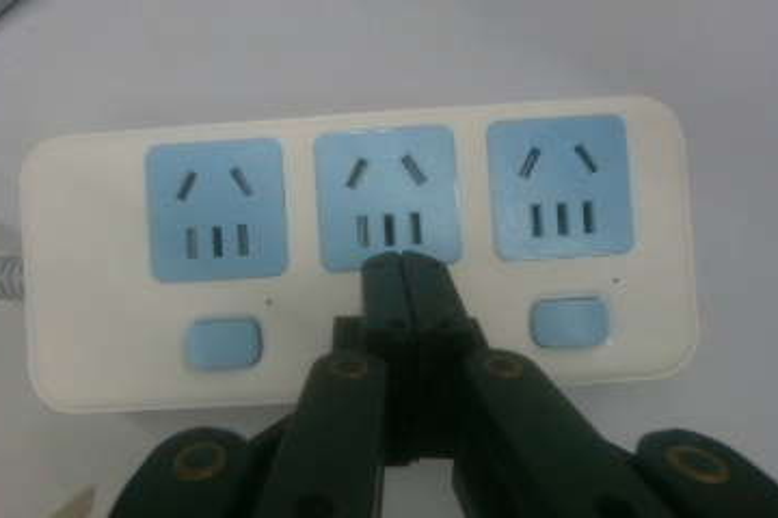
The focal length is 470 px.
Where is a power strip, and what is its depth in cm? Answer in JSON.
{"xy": [355, 253], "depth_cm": 11.4}
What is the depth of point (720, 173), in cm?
14.4
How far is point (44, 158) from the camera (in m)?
0.117
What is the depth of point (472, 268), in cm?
11.3
